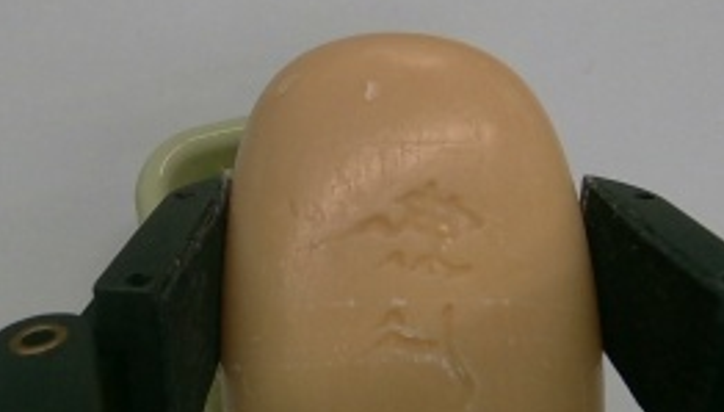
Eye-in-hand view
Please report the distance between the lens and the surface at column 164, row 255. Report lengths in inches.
about 2.9 in

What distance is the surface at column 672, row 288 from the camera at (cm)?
about 7.5 cm

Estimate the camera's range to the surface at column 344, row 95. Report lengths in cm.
about 8.9 cm

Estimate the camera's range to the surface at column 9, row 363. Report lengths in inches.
about 2.4 in

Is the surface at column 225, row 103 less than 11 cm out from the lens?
nope

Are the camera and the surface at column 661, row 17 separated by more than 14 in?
nope

